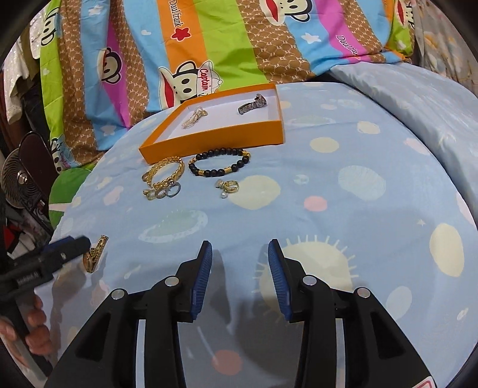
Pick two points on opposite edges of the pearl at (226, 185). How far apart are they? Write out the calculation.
Real span ~ 1.8 cm
Endpoints: (220, 189), (236, 181)
Apparent span = sqrt((236 - 220)**2 + (189 - 181)**2) = 18 px
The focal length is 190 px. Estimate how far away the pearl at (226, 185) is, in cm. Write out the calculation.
Depth = focal length * real span / apparent span = 190 * 1.8 / 18 = 19.0 cm
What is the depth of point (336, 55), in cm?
37.3
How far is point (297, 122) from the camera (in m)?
0.244
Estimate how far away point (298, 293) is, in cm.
7.0
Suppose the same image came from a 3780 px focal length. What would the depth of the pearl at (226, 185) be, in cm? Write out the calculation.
Depth = focal length * real span / apparent span = 3780 * 1.8 / 18 = 378.0 cm
